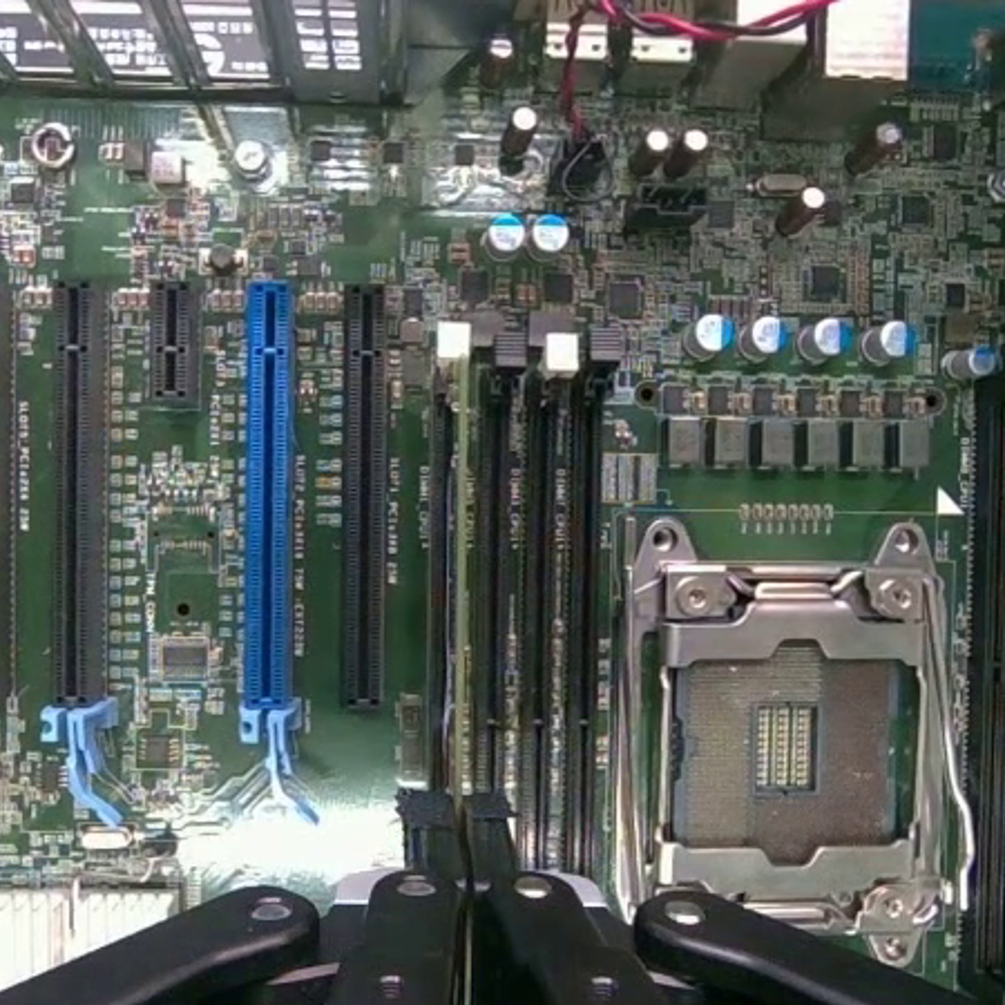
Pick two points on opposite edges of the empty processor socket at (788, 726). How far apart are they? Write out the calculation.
Actual span: about 7.8 cm
Endpoints: (617, 720), (954, 732)
Span in the image = sqrt((954 - 617)^2 + (732 - 720)^2) = 337 px
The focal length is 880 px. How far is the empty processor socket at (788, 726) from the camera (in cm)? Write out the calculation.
Depth = focal length * actual span / span in the image = 880 * 7.8 / 337 = 20.4 cm
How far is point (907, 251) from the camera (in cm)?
19.9
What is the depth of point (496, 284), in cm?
19.5
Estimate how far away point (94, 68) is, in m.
0.181
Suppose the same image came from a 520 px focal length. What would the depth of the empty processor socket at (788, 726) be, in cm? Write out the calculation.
Depth = focal length * actual span / span in the image = 520 * 7.8 / 337 = 12.0 cm
